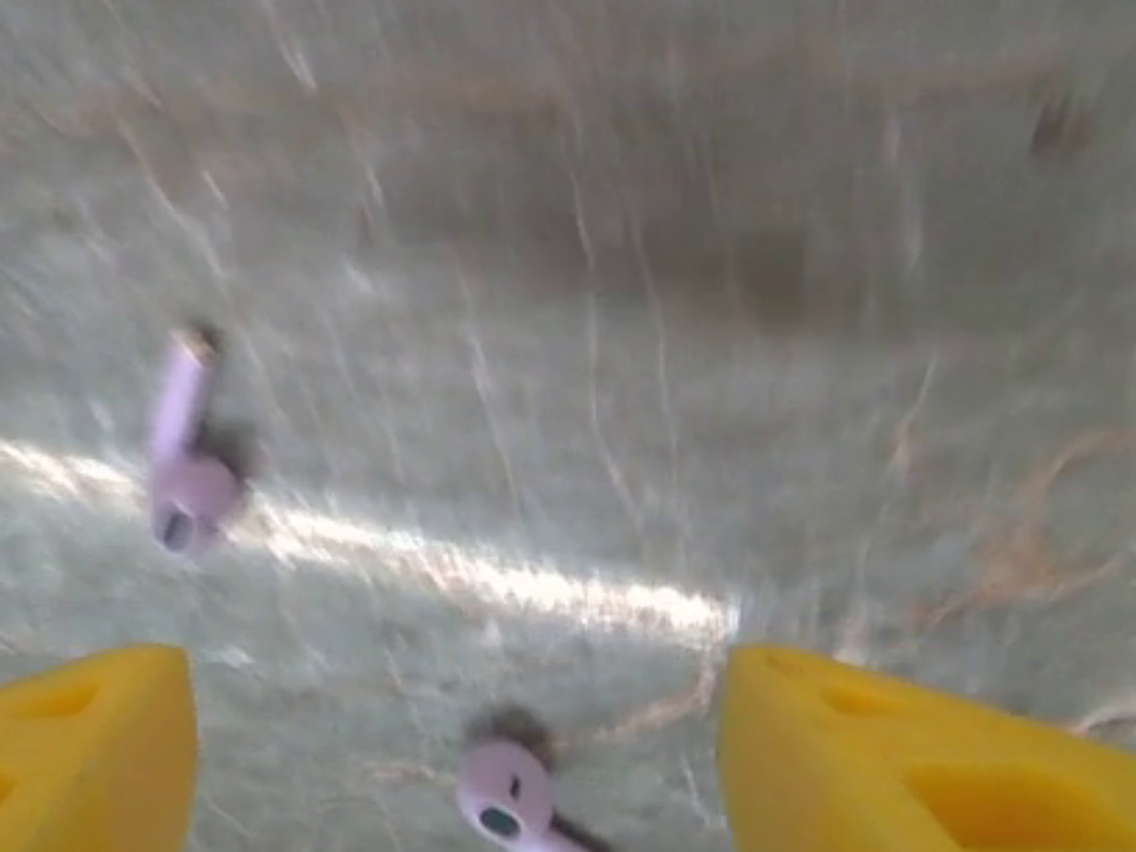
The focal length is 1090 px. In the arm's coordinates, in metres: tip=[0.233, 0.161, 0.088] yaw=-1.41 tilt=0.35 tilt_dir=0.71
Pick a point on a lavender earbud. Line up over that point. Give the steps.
Lavender earbud: at (502, 786)
Where the gripper would land: (545, 446)
Gap right in the picture ≈ -0.004 m
Gap up in the picture ≈ -0.050 m
Picture right, in the arm's axes = (cos(yaw), sin(yaw)) = (cos(-1.41), sin(-1.41)) = (0.160, -0.987)
Picture up, in the arm's axes = (-sin(yaw), cos(yaw)) = (0.987, 0.160)
Move = gap right × picture right + gap up × picture up = -0.004 × (0.160, -0.987) + (-0.050) × (0.987, 0.160) = (-0.050, -0.004) m
New position = tip + move = (0.233, 0.161) + (-0.050, -0.004) = (0.183, 0.157) m
Length of the move = √((-0.050)² + (-0.004)²) = 0.050 m
Lined up before moving (within 0.02 m)? 0.050 ≥ 0.02, so no
